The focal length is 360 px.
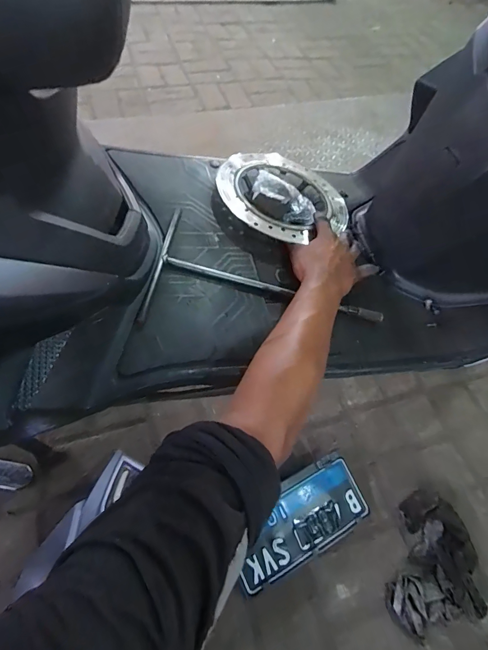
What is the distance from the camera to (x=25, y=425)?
31.4 cm

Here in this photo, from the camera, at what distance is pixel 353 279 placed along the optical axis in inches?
19.89

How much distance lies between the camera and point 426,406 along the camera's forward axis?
0.853 m

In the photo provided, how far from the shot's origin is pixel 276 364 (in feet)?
1.132

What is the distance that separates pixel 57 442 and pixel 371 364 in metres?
0.627

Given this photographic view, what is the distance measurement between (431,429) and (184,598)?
30.37 inches

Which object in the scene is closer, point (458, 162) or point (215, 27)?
point (458, 162)

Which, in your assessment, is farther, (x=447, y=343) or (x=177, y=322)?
(x=447, y=343)

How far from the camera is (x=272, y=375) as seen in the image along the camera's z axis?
338 mm

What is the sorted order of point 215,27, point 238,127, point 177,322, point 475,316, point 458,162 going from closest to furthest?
point 177,322 < point 458,162 < point 475,316 < point 238,127 < point 215,27

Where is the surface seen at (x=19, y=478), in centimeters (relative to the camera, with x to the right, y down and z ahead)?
(-43.2, 29.4, 67.2)

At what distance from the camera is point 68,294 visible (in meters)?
0.333

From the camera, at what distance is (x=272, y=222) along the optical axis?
524mm

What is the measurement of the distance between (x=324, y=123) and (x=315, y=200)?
108.3 cm

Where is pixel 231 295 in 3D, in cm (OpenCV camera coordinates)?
(-1.7, -3.9, 46.1)

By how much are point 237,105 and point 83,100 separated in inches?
24.76

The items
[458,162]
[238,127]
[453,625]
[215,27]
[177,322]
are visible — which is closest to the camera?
[177,322]

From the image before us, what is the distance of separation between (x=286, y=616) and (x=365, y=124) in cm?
164.2

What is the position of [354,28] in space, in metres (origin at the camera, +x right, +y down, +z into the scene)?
(0.614, -1.666, 2.045)

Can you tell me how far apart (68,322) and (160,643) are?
0.903ft

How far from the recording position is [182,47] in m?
1.763

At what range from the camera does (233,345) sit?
420 mm

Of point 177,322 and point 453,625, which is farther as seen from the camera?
point 453,625
